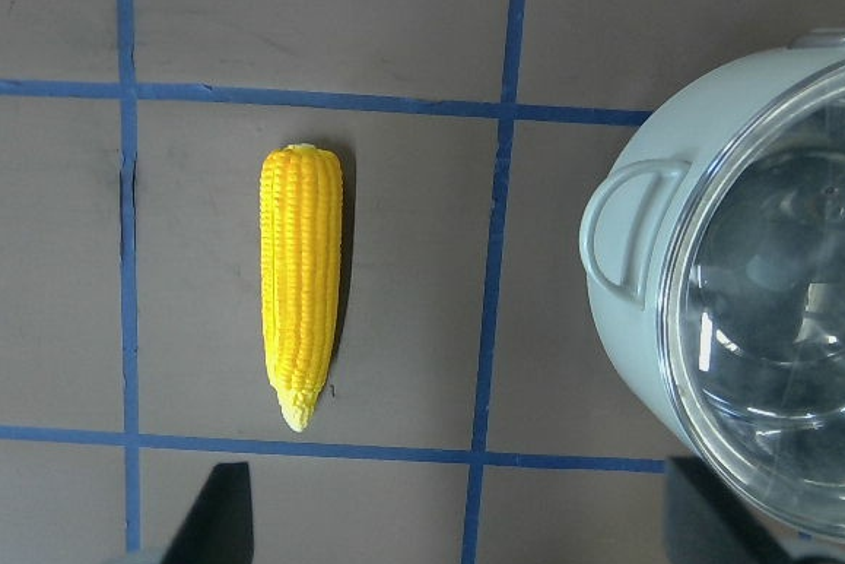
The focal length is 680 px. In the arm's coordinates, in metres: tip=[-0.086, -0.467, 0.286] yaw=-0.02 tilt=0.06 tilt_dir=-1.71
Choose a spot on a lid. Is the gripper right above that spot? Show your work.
Lid: at (761, 311)
Spot straight below the gripper: (421, 248)
Error right in the picture ~ 0.194 m
Error up in the picture ~ -0.027 m
Picture right, in the arm's axes = (cos(yaw), sin(yaw)) = (cos(-0.02), sin(-0.02)) = (1.000, -0.020)
Picture up, in the arm's axes = (-sin(yaw), cos(yaw)) = (0.020, 1.000)
Move = error right * picture right + error up * picture up = 0.194 * (1.000, -0.020) + (-0.027) * (0.020, 1.000) = (0.193, -0.031) m
New position = tip + move = (-0.086, -0.467) + (0.193, -0.031) = (0.107, -0.498) m
Distance to move = sqrt(0.193**2 + (-0.031)**2) = 0.195 m
Lined up (within 0.02 m)? 0.195 >= 0.02, so no
